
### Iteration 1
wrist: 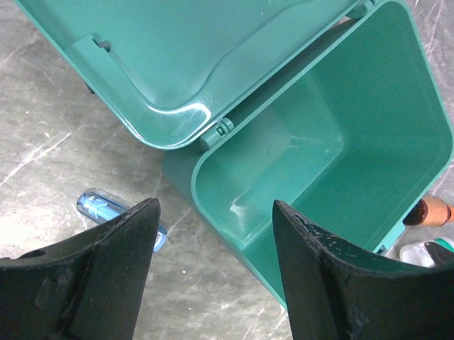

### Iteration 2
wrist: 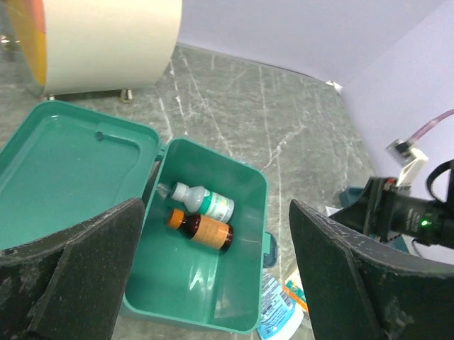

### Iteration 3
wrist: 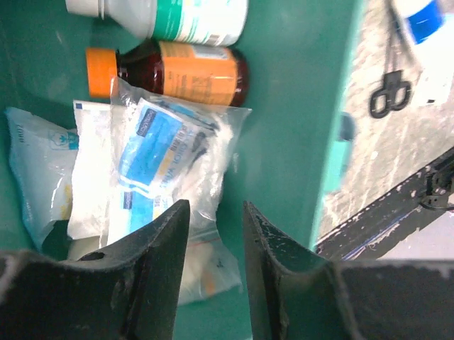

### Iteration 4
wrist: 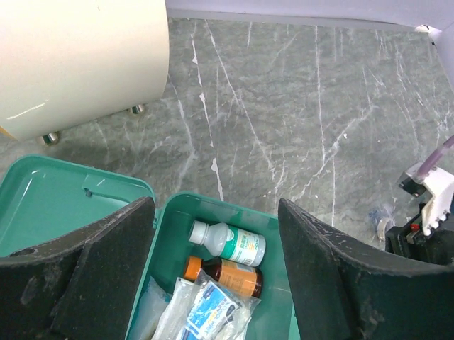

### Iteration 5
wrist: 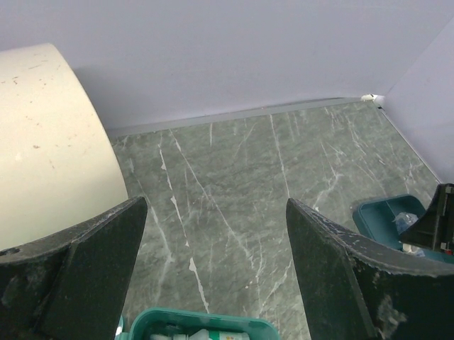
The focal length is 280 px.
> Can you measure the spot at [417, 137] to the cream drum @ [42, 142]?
around 83.3 cm
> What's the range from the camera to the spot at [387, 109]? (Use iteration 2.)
around 85.7 cm
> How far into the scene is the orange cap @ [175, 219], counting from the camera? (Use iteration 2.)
around 40.8 cm
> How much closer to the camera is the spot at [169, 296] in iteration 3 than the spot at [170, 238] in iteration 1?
17.5 cm
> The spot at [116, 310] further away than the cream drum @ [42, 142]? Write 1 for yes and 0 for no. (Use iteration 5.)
0
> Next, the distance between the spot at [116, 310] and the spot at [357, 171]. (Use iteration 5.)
around 60.3 cm
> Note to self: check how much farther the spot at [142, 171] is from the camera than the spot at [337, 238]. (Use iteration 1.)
around 17.3 cm
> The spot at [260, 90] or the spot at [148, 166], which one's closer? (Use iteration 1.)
the spot at [260, 90]
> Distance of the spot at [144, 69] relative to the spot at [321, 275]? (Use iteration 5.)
around 47.5 cm
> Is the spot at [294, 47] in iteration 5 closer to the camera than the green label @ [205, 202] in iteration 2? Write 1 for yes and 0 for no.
0
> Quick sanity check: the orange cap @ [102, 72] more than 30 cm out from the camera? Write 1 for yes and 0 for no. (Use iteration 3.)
0
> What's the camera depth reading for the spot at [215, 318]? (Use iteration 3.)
around 17.3 cm
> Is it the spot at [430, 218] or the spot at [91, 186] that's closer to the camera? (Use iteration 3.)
the spot at [91, 186]
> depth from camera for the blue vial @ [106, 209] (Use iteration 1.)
around 24.4 cm
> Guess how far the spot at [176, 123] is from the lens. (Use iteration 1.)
around 16.8 cm
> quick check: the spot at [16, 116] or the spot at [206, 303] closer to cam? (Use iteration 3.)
the spot at [16, 116]
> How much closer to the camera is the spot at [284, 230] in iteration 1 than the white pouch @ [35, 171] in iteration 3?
4.6 cm
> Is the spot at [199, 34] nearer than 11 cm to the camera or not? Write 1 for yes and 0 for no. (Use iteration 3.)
0
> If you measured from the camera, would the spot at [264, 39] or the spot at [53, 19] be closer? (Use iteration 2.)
the spot at [53, 19]
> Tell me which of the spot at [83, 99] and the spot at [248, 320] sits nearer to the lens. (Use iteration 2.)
the spot at [248, 320]
